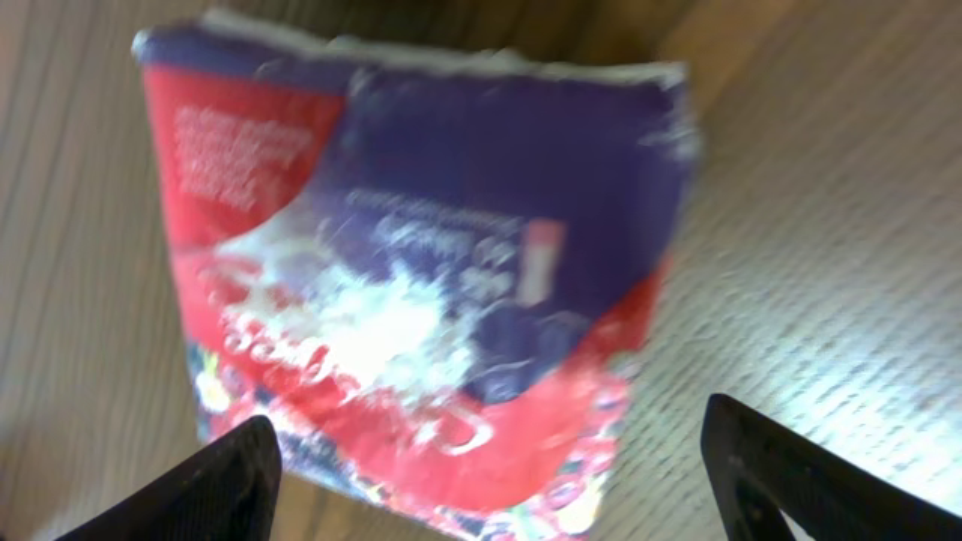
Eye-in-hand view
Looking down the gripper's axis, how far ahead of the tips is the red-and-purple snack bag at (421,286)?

The red-and-purple snack bag at (421,286) is 2.4 centimeters ahead.

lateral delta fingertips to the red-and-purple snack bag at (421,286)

1.2 centimeters left, approximately.

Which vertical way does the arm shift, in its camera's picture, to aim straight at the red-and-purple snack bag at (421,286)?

Should be up.

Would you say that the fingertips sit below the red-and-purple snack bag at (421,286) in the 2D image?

Yes.

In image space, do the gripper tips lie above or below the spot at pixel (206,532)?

The gripper tips appear above the spot at pixel (206,532) in the photo.

